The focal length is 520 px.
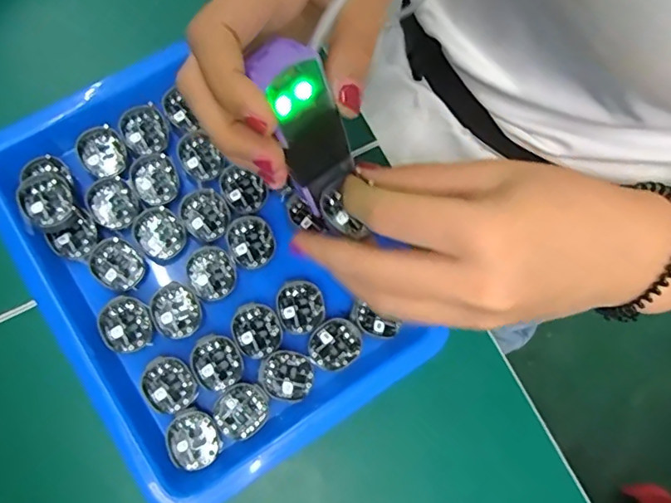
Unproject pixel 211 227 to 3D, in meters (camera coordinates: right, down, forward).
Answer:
(-0.068, -0.013, 0.280)

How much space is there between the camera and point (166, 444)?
248 millimetres

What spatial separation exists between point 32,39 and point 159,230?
15.9 cm

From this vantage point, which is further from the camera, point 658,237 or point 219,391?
point 219,391

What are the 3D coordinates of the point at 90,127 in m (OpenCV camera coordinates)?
(-0.134, -0.068, 0.276)

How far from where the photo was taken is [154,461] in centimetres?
24.4

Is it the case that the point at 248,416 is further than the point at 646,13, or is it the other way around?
the point at 248,416

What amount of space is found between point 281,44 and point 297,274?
0.424 feet

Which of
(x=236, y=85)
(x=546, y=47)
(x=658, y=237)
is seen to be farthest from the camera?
(x=546, y=47)

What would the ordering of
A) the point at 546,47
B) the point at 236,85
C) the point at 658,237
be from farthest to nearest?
the point at 546,47, the point at 658,237, the point at 236,85

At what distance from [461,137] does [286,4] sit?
0.179 m

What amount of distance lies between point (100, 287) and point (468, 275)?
7.24 inches

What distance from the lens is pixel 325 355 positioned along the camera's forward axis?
0.904ft

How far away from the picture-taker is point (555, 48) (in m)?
0.241

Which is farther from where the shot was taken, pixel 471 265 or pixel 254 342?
pixel 254 342

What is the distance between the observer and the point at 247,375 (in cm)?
26.6

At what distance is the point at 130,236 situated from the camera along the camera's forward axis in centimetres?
27.0

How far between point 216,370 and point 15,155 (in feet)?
0.502

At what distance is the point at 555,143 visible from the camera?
0.966ft

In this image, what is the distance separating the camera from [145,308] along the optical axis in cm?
26.3

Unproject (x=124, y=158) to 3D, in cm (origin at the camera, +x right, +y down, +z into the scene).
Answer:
(-11.7, -5.1, 28.2)

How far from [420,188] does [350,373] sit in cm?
10.6

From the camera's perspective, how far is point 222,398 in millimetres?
261
